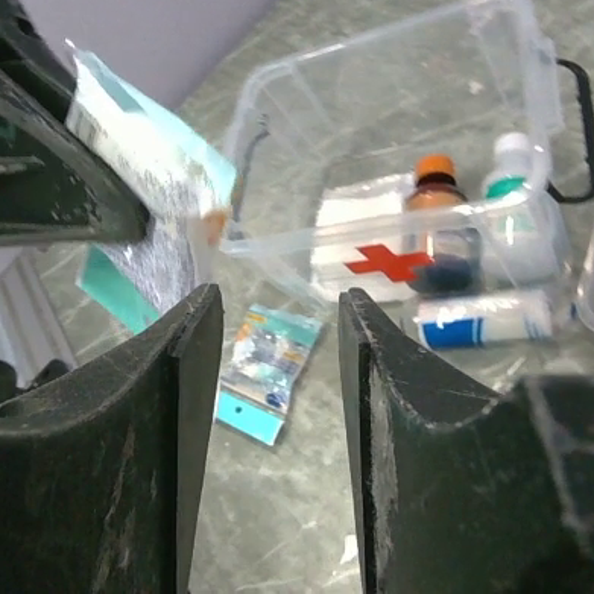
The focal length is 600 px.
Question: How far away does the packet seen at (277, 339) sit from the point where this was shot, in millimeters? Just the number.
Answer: 468

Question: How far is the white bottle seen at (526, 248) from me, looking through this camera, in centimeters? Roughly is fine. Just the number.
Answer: 36

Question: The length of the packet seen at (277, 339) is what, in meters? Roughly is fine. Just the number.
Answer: 0.10

